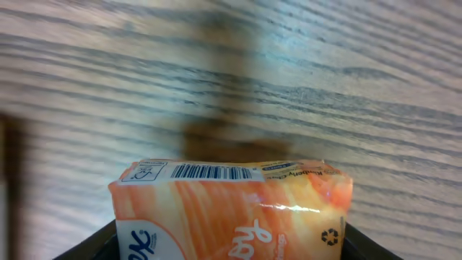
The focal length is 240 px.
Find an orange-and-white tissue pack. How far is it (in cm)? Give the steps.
Position in the image: (231, 209)
Opposite edges: (114, 209), (348, 209)
Size in the image = 348 − 114 = 234 px
Actual size ≈ 7.2 cm
Depth = focal length × actual size ÷ size in the image = 240 × 7.2 ÷ 234 = 7.4 cm
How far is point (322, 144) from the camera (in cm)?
12.0
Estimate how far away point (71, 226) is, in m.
0.133
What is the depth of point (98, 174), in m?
0.124
